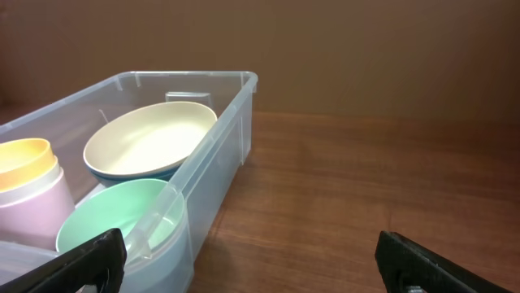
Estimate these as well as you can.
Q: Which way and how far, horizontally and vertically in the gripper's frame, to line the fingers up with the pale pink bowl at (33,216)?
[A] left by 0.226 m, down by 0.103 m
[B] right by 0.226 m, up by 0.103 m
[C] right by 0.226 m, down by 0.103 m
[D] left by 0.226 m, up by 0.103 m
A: A
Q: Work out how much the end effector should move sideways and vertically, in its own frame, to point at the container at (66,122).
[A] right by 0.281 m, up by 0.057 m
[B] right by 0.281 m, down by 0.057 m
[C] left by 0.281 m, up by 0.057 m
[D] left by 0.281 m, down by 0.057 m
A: D
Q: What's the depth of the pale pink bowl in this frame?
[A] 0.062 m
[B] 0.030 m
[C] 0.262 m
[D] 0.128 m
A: C
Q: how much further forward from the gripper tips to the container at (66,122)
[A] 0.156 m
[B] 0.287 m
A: B
